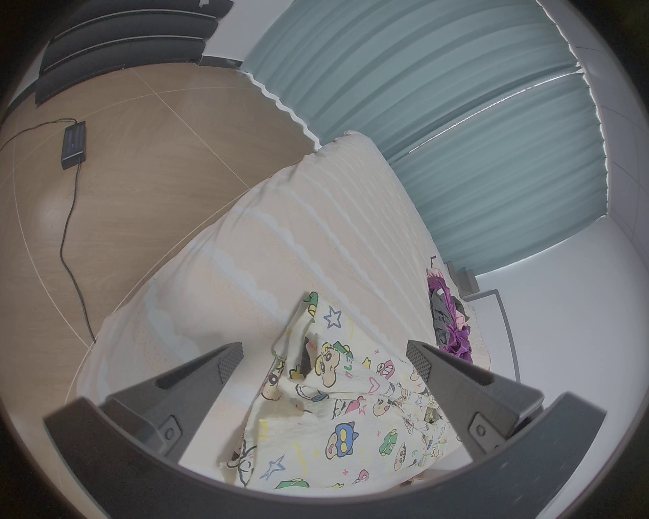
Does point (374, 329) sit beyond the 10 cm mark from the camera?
Yep
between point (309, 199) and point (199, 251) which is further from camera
It would be point (309, 199).
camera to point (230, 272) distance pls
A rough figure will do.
Depth: 15 cm.
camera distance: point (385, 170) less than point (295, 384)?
Nope
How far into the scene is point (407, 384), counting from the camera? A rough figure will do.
Around 28 cm.
